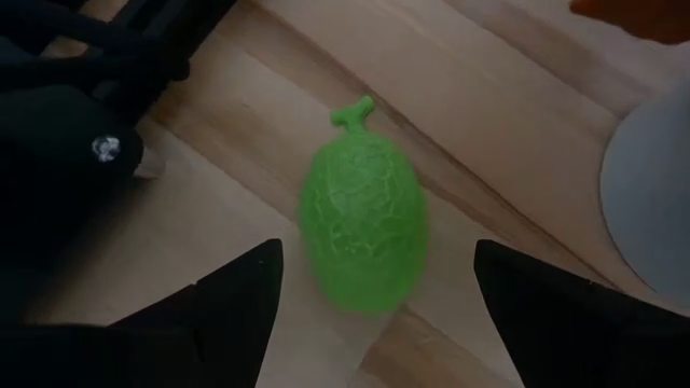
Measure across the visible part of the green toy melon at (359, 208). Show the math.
Actual span ≈ 6.3 cm
Edge pixels: (335, 139), (395, 307)
Span in the image = √((395 − 335)² + (307 − 139)²) = 178 px
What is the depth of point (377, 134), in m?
0.141
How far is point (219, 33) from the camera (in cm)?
14.8
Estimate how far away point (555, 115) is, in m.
0.140
